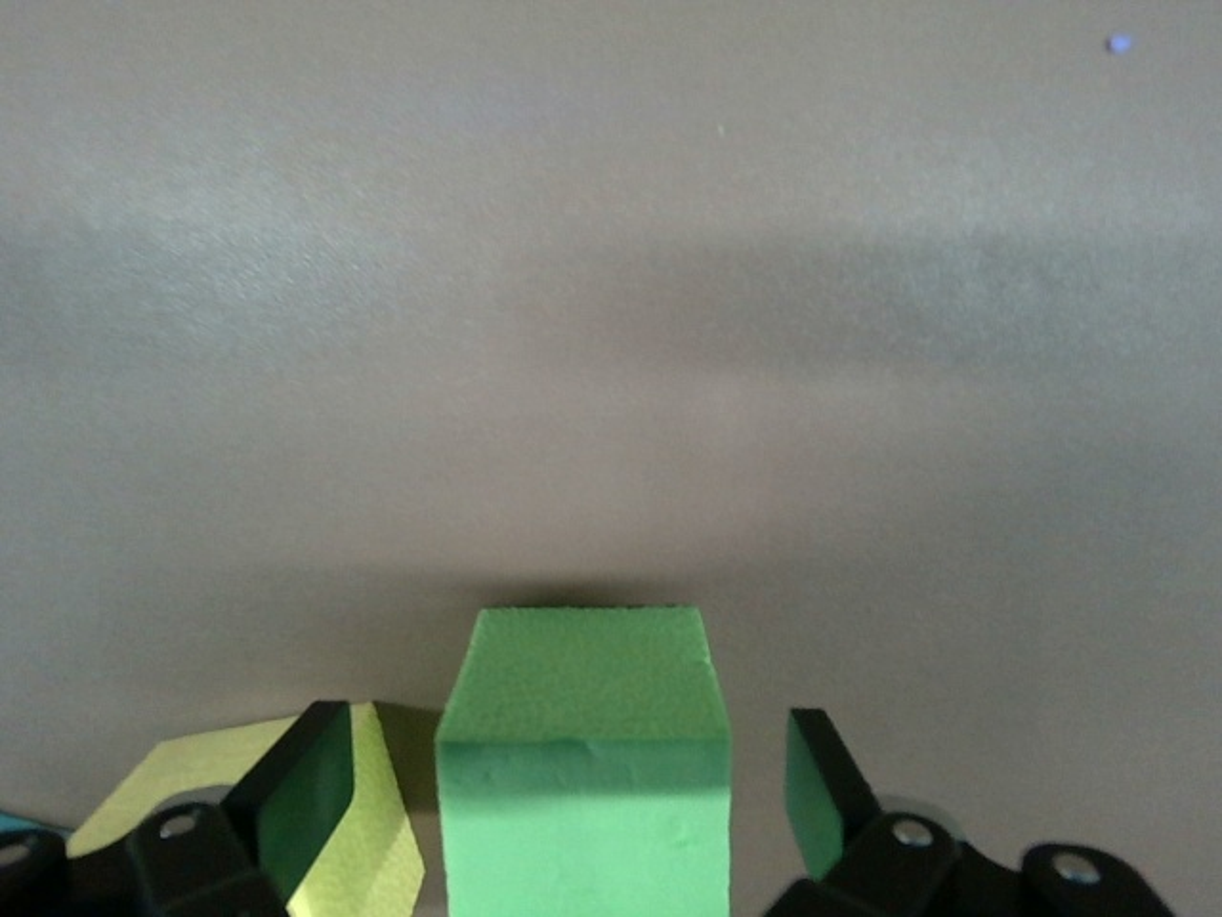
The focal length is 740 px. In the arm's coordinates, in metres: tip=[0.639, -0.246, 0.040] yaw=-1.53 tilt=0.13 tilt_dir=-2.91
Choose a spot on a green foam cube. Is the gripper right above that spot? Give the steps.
Green foam cube: at (583, 734)
Going straight down, the gripper lands at: (570, 746)
Offset right in the picture ≈ 0.003 m
Offset up in the picture ≈ 0.010 m
Picture right, in the arm's axes = (cos(yaw), sin(yaw)) = (cos(-1.53), sin(-1.53)) = (0.041, -0.999)
Picture up, in the arm's axes = (-sin(yaw), cos(yaw)) = (0.999, 0.041)
Move = offset right × picture right + offset up × picture up = 0.003 × (0.041, -0.999) + 0.010 × (0.999, 0.041) = (0.010, -0.003) m
Goal = tip + move = (0.639, -0.246) + (0.010, -0.003) = (0.649, -0.249) m
Distance to move = √(0.010² + (-0.003)²) = 0.010 m
Lined up (within 0.02 m)? 0.010 < 0.02, so yes
